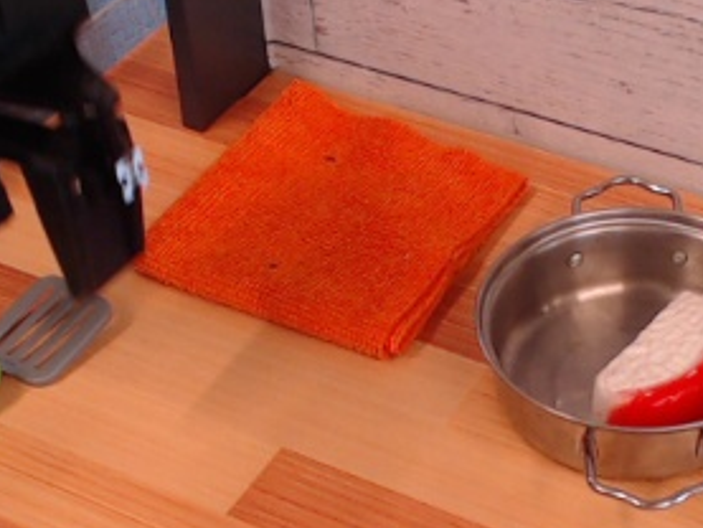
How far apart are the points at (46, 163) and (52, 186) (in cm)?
0.7
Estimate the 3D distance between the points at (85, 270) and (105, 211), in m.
0.018
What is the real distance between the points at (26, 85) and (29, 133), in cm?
2.0
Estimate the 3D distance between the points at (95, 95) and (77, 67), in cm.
1.7
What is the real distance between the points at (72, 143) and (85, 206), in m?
0.017
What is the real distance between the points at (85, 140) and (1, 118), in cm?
3.8
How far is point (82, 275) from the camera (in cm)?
43.1
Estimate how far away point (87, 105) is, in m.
0.393
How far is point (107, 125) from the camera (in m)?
0.400
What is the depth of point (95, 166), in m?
0.408
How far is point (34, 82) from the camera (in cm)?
40.4
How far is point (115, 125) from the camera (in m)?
0.413
